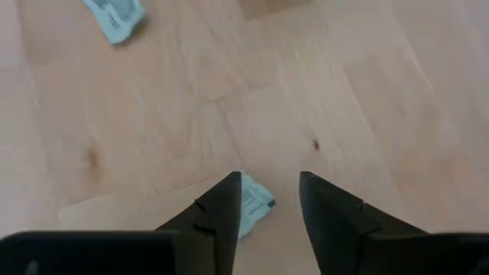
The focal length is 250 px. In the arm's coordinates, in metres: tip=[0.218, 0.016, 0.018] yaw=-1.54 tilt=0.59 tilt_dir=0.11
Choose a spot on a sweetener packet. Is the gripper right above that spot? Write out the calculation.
Sweetener packet: pixel (252, 202)
Spot straight below the gripper: (267, 183)
Offset right in the picture ≈ -0.008 m
Offset up in the picture ≈ -0.011 m
Picture right, in the arm's axes = (cos(yaw), sin(yaw)) = (cos(-1.54), sin(-1.54)) = (0.031, -1.000)
Picture up, in the arm's axes = (-sin(yaw), cos(yaw)) = (1.000, 0.031)
Move = offset right * picture right + offset up * picture up = -0.008 * (0.031, -1.000) + (-0.011) * (1.000, 0.031) = (-0.011, 0.008) m
New position = tip + move = (0.218, 0.016) + (-0.011, 0.008) = (0.207, 0.024) m
Length of the move = sqrt((-0.011)^2 + 0.008^2) = 0.014 m
Lined up (within 0.02 m)? 0.014 < 0.02, so yes
